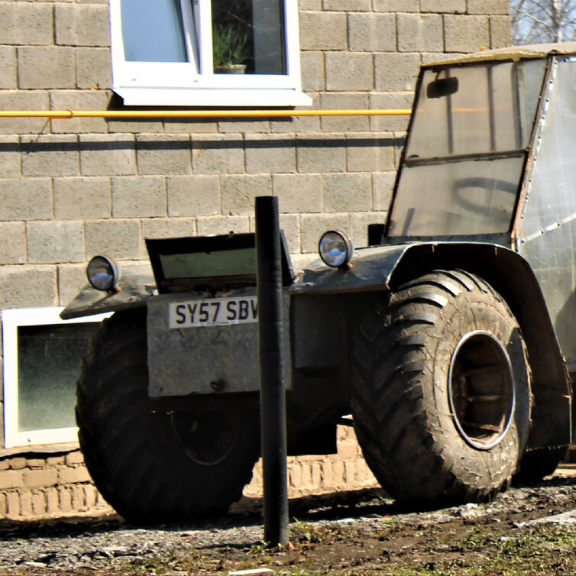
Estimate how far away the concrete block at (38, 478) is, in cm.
1808.0
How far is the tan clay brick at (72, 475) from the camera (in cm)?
1840.1
